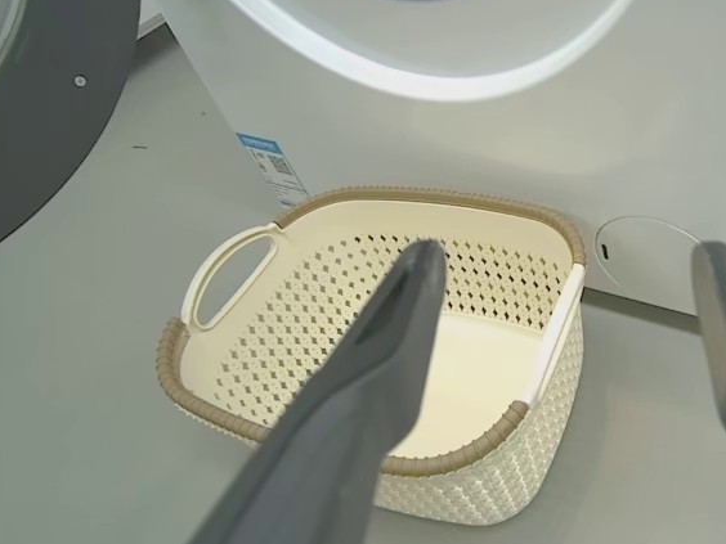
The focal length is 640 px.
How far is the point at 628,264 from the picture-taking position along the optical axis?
0.495m

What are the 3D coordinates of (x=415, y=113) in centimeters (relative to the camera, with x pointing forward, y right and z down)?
(52.3, 4.1, -13.1)

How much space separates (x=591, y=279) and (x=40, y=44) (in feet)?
1.508

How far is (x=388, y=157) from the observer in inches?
23.23

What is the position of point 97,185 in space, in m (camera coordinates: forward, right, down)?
(1.091, -0.391, -0.134)

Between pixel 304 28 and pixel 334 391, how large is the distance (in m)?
0.530

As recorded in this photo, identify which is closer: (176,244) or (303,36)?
(303,36)

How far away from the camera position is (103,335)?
809mm

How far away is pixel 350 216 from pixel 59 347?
16.21 inches

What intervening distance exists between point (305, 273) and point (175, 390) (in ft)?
0.601

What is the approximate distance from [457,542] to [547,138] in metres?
0.307

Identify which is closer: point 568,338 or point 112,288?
point 568,338

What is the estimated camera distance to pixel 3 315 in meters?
0.903

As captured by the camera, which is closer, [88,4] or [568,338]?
[568,338]

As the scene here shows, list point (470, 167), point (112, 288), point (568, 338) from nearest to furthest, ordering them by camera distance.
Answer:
point (568, 338)
point (470, 167)
point (112, 288)

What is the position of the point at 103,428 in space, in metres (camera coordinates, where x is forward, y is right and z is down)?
(0.692, -0.240, 0.149)

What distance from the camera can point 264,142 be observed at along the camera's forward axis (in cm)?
71.3

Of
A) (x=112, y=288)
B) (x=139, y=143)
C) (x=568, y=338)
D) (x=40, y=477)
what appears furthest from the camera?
(x=139, y=143)

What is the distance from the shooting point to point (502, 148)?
1.606 feet

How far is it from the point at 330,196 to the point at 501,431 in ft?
0.948

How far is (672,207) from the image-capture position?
42.4 cm

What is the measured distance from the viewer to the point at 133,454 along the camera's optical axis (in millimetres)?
653

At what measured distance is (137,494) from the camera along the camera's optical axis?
0.614m
